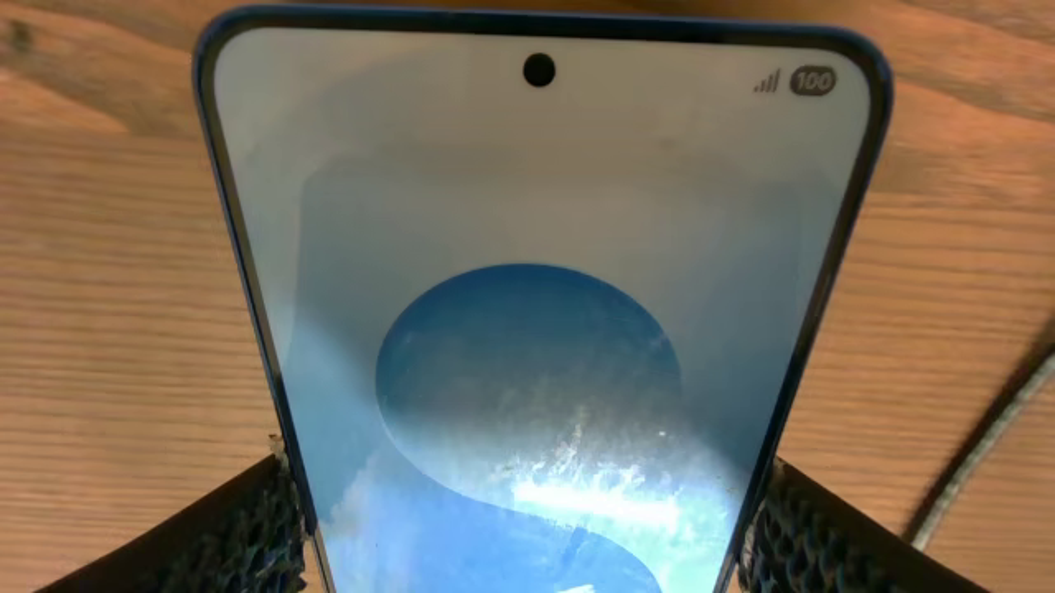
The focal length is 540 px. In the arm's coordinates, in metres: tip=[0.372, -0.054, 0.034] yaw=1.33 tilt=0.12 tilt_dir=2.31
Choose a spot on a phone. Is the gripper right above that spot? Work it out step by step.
Phone: at (544, 195)
Going straight down, the gripper lands at: (526, 486)
Error right in the image ≈ 0.001 m
Error up in the image ≈ 0.054 m
Image right, in the arm's axes = (cos(yaw), sin(yaw)) = (cos(1.33), sin(1.33)) = (0.238, 0.971)
Image up, in the arm's axes = (-sin(yaw), cos(yaw)) = (-0.971, 0.238)
Move = error right × image right + error up × image up = 0.001 × (0.238, 0.971) + 0.054 × (-0.971, 0.238) = (-0.052, 0.014) m
Target = tip + move = (0.372, -0.054) + (-0.052, 0.014) = (0.320, -0.040) m
Length of the move = √((-0.052)² + 0.014²) = 0.054 m
Lined up (within 0.02 m)? 0.054 ≥ 0.02, so no
